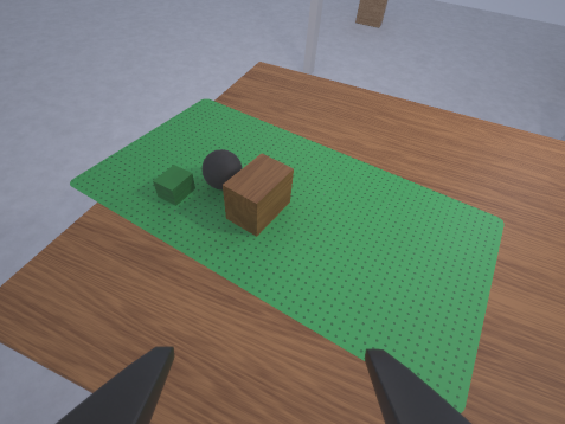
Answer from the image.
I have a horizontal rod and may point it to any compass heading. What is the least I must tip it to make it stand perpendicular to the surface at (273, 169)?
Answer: ~90 degrees
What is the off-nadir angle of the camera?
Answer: ~43 degrees
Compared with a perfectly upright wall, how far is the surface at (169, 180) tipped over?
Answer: ~89 degrees
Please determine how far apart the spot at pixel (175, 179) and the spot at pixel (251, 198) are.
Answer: ~5 inches
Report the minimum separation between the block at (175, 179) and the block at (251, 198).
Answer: ~3 inches
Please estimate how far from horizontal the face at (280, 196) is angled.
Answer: ~90 degrees
